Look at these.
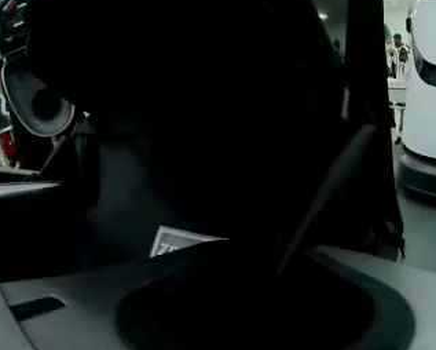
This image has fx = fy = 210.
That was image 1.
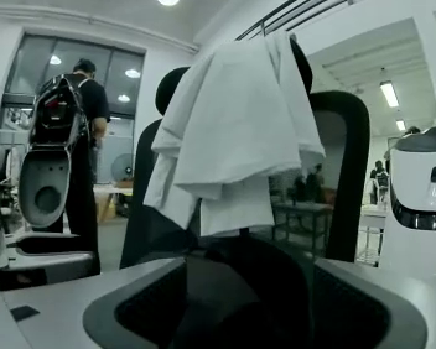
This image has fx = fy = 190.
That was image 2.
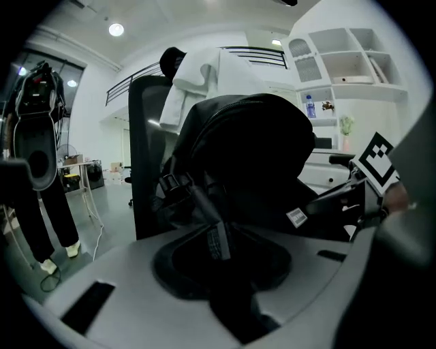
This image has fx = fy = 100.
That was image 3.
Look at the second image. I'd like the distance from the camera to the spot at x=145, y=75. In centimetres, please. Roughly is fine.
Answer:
Around 432 centimetres.
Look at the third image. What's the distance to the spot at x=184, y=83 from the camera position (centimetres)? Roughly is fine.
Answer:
About 19 centimetres from the camera.
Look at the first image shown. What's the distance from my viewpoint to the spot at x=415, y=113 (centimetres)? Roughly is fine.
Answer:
Its depth is about 64 centimetres.
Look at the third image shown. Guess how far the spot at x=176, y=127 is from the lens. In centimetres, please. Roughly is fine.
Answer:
I'd say 21 centimetres.
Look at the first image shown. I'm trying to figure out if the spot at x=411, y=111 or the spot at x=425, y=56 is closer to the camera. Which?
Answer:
The spot at x=425, y=56 is nearer the lens.
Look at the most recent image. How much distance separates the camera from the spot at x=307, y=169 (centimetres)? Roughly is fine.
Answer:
Looks like 40 centimetres.
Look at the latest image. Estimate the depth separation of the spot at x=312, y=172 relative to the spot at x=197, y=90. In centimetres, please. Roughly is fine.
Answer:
Estimated 18 centimetres.
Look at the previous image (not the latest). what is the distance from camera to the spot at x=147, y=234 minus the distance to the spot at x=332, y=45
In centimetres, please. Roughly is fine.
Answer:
Around -122 centimetres, I think.
